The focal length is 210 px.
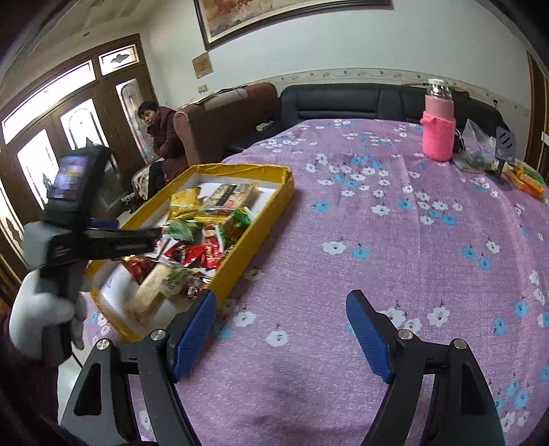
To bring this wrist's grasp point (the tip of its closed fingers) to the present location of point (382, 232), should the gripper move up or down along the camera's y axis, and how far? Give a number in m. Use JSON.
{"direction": "up", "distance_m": 0.041}

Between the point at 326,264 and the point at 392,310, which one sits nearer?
the point at 392,310

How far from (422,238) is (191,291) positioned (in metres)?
0.273

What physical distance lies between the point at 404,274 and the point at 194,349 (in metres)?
0.201

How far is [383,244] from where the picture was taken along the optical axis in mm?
225

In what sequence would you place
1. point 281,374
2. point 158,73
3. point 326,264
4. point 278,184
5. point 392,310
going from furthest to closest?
1. point 158,73
2. point 278,184
3. point 326,264
4. point 392,310
5. point 281,374

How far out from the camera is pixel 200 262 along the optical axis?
24.4 cm

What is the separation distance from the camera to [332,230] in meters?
0.258

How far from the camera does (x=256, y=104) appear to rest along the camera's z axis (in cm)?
145.3

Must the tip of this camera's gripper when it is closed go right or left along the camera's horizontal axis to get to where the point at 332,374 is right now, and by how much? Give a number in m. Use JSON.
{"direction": "right", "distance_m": 0.040}

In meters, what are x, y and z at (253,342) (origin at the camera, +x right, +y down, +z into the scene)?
(-0.023, 0.094, 0.170)

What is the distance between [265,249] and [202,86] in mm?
2646

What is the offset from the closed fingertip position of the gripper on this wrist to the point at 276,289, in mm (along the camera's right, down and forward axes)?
(-5, 18, 81)

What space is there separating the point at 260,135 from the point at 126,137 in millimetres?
2237

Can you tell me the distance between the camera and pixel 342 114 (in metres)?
1.277

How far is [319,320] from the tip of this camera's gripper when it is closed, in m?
0.070

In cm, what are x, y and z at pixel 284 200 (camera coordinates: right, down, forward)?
(0.7, -5.1, 29.9)

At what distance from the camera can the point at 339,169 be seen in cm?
35.8

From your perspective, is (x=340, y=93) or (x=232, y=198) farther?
(x=340, y=93)

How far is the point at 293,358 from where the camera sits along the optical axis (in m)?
0.154

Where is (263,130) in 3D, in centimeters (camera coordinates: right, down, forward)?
(-13.1, -81.0, 146.9)

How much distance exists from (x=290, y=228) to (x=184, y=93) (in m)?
2.968

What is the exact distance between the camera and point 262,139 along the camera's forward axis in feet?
4.487

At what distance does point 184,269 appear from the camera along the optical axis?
0.226 m

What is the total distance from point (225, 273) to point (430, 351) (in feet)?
0.584

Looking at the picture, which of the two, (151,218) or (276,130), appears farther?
(276,130)

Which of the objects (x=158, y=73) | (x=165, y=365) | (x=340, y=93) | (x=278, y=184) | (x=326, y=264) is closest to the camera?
(x=165, y=365)
